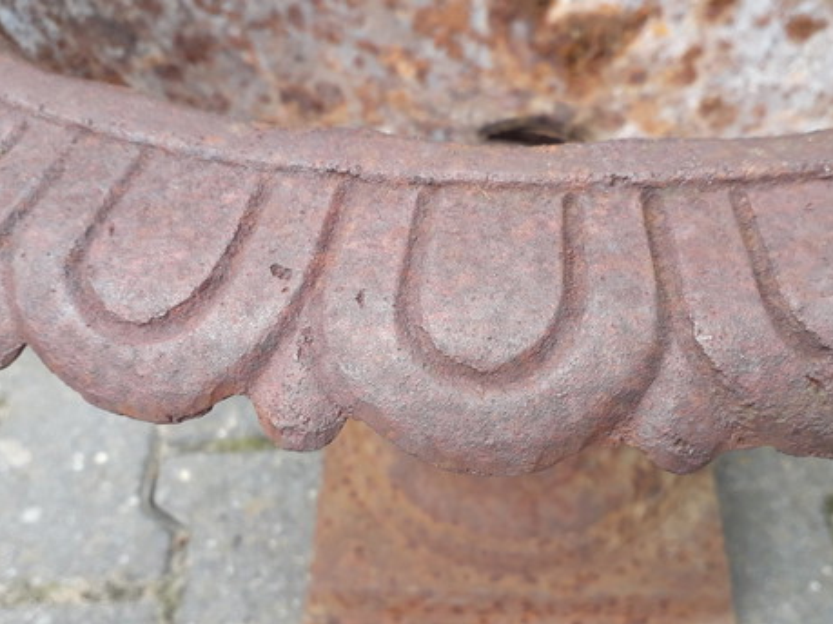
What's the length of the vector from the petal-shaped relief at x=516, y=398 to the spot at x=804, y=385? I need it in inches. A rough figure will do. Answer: approx. 3 inches
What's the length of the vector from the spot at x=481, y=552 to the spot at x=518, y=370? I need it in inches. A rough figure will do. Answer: approx. 8 inches
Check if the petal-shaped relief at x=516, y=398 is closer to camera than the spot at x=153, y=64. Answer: yes
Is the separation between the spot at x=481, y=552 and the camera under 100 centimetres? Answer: yes
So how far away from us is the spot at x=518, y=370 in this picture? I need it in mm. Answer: approx. 376 millimetres
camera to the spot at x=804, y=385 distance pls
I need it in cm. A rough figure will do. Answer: approx. 38 centimetres
